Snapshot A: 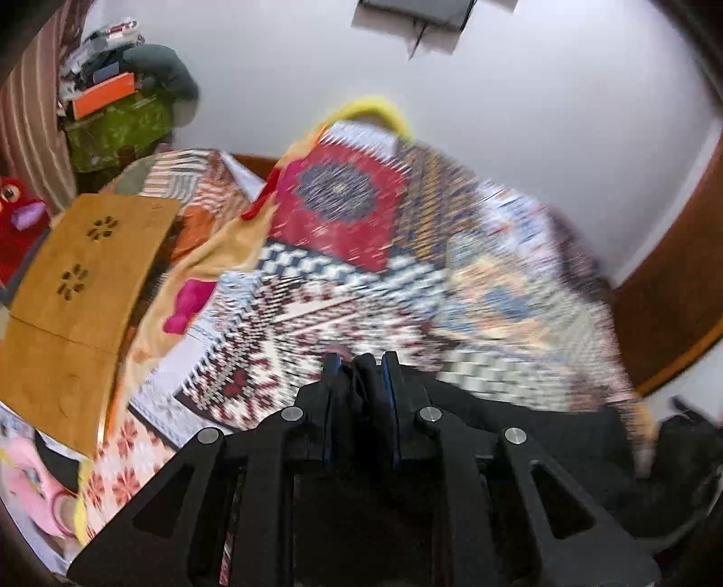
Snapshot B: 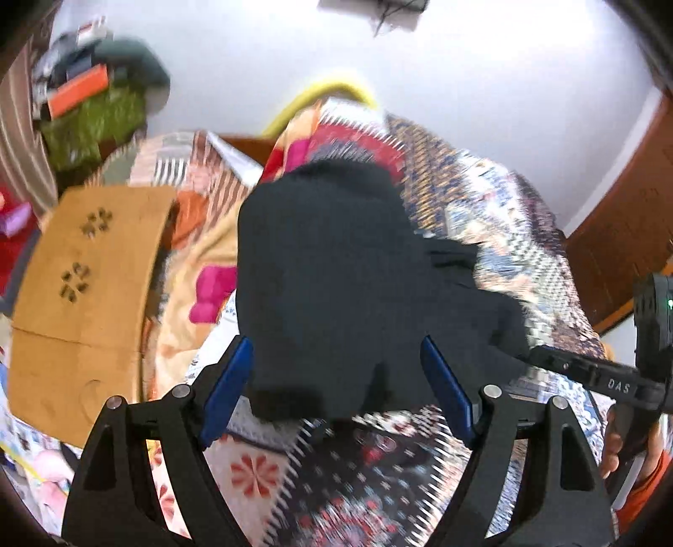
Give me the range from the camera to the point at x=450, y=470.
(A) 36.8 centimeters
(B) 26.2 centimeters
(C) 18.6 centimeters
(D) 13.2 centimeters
C
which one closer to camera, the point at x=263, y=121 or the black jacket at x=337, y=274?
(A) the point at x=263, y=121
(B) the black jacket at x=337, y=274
B
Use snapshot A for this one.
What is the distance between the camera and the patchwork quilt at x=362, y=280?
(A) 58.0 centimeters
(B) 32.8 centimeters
B
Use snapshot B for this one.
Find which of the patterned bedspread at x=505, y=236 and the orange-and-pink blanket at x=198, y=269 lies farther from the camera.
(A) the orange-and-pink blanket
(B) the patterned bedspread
B
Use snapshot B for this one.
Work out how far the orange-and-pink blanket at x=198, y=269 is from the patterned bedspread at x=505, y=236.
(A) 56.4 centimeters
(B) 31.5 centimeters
A
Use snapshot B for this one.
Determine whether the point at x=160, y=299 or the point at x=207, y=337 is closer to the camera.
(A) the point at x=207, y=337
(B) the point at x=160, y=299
A
